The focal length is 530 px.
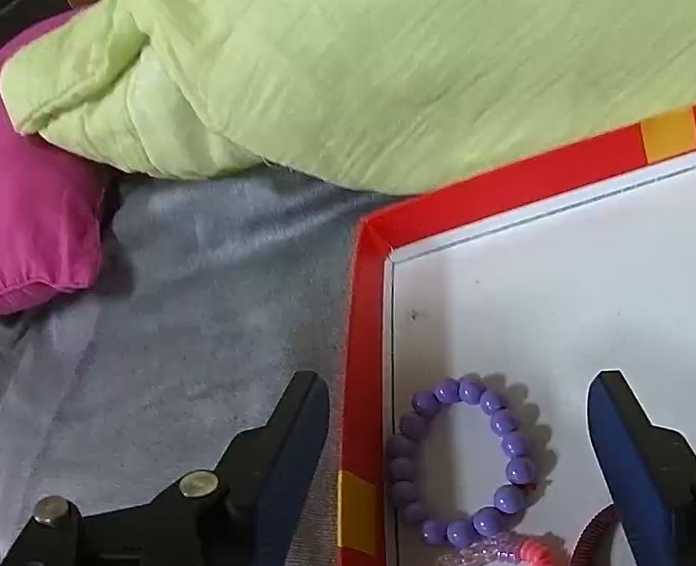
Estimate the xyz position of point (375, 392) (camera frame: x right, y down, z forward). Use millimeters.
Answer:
(10, 40, 192)

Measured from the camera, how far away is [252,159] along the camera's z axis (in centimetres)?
29.4

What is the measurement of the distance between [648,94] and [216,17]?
0.668 ft

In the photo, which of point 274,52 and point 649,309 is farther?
point 274,52

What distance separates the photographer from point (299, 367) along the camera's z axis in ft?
0.788

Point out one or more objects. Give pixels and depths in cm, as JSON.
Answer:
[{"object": "red-rimmed white tray", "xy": [368, 248], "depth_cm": 22.4}]

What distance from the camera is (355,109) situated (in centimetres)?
22.9

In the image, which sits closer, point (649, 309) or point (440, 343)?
point (649, 309)

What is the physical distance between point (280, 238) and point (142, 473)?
0.165 m

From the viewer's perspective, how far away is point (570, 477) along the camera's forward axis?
0.144 metres

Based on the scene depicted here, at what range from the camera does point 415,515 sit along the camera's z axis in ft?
0.527

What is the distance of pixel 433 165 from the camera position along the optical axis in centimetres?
24.7

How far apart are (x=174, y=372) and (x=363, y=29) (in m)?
0.207

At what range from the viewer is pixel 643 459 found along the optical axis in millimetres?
75

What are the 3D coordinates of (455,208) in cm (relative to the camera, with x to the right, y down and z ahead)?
(4.6, -3.2, 22.0)

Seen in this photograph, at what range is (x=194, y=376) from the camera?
27.7 centimetres

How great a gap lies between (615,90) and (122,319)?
35.0 cm

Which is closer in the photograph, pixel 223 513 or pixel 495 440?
pixel 223 513
